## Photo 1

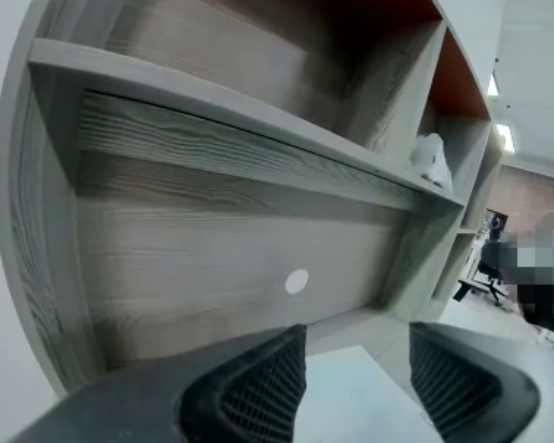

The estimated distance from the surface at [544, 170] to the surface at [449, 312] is 503.7cm.
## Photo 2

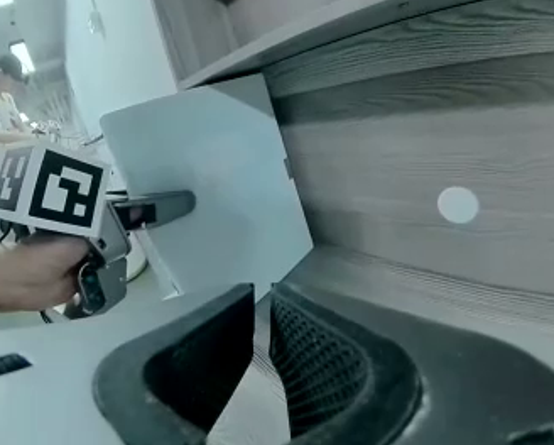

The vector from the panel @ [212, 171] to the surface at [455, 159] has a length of 29.5cm.
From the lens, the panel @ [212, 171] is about 31.7cm away.
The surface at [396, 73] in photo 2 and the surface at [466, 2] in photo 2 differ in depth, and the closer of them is the surface at [466, 2] in photo 2.
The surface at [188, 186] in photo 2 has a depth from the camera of 29.8cm.
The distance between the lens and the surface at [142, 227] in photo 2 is 23.8cm.
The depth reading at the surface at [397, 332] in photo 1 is 44.0cm.
